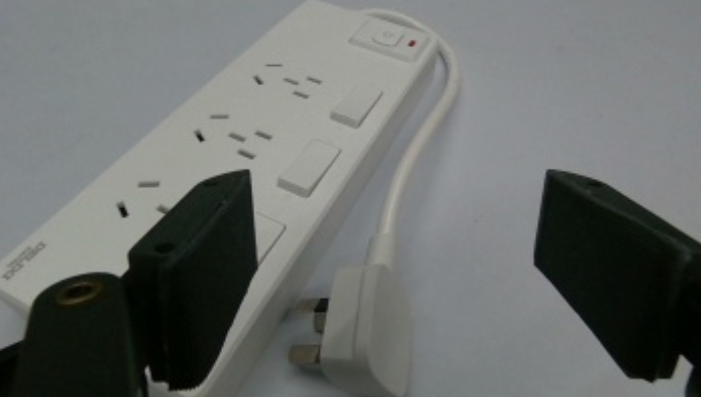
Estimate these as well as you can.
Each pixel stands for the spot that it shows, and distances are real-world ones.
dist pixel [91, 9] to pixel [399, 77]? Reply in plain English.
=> 218 mm or so.
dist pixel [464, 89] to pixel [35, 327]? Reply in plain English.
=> 233 mm or so.
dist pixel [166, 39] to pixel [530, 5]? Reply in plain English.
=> 255 mm or so.
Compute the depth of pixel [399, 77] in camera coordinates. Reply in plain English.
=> Approximately 218 mm.
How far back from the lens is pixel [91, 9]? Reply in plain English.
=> Depth: 292 mm.
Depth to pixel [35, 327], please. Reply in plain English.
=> Maybe 63 mm.
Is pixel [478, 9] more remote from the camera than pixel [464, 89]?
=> Yes.
